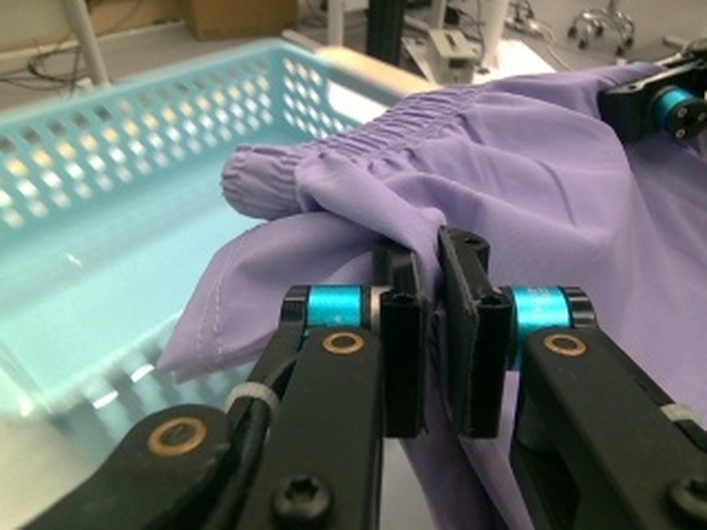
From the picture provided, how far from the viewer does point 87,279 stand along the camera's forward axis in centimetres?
31.2

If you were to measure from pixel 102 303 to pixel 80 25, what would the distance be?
1635 mm

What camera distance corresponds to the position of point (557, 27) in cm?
284.7

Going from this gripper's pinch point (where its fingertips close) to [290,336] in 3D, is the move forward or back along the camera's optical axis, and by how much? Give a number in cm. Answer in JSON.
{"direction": "back", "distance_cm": 2.9}

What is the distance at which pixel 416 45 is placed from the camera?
85.59 inches

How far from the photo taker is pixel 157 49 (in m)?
2.18

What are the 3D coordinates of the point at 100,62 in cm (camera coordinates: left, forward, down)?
(83.6, 162.6, -67.1)

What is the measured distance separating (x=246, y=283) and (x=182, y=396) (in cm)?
12.4

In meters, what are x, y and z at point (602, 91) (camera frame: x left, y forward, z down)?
(-0.104, 0.193, -0.073)

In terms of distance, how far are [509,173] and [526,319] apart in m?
0.09

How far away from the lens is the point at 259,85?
1.361ft

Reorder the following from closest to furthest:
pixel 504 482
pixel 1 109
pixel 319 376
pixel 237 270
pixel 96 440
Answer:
pixel 319 376 → pixel 504 482 → pixel 237 270 → pixel 96 440 → pixel 1 109

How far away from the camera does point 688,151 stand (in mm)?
191

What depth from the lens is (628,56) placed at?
2643 millimetres

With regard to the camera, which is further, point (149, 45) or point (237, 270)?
point (149, 45)

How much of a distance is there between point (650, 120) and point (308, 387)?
0.19 m

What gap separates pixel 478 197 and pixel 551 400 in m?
0.08

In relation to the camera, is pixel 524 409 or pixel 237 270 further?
pixel 237 270

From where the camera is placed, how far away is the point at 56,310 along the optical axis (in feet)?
0.96

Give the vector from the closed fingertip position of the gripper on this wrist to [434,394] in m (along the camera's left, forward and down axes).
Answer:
(0.001, -0.013, 0.021)

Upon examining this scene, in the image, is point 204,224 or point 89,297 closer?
point 89,297

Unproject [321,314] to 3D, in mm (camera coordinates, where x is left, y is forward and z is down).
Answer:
(6, 87, 9)

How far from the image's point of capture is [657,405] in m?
0.06

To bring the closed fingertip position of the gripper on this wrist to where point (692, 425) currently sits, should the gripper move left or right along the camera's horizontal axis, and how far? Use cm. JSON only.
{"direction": "right", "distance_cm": 2.5}

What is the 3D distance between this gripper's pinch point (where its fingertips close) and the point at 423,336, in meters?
0.03

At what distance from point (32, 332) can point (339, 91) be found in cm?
26.7

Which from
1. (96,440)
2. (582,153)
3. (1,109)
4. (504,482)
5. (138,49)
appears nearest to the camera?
(504,482)
